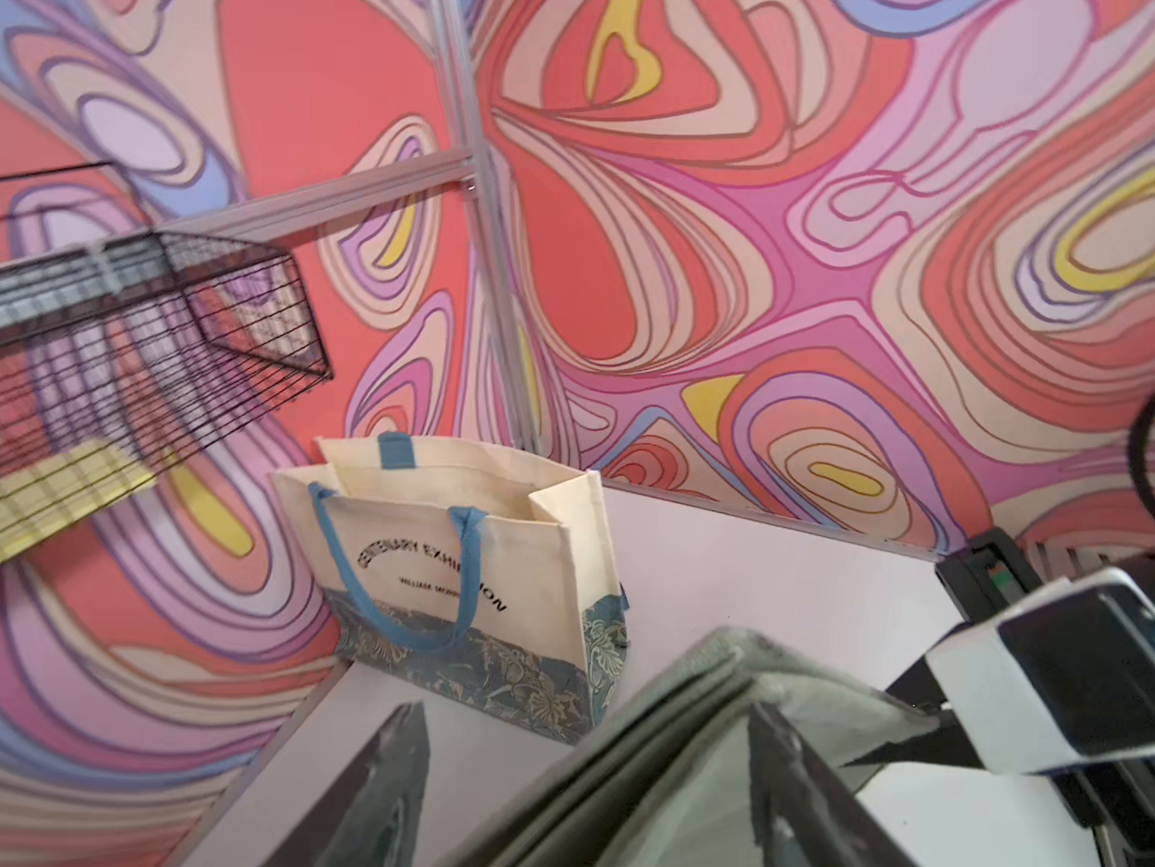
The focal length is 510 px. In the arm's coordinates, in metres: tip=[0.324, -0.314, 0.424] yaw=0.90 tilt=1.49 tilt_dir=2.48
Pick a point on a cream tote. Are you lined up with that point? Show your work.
Cream tote: at (464, 565)
Where the gripper would land if lowered straight down: (582, 742)
Error right in the picture ≈ -0.116 m
Error up in the picture ≈ 0.263 m
Picture right, in the arm's axes = (cos(yaw), sin(yaw)) = (cos(0.90), sin(0.90)) = (0.622, 0.783)
Picture up, in the arm's axes = (-sin(yaw), cos(yaw)) = (-0.783, 0.622)
Move = error right · picture right + error up · picture up = -0.116 · (0.622, 0.783) + 0.263 · (-0.783, 0.622) = (-0.278, 0.073) m
Target = tip + move = (0.324, -0.314) + (-0.278, 0.073) = (0.046, -0.241) m
Distance to move = √((-0.278)² + 0.073²) = 0.287 m
Lined up (within 0.02 m)? 0.287 ≥ 0.02, so no
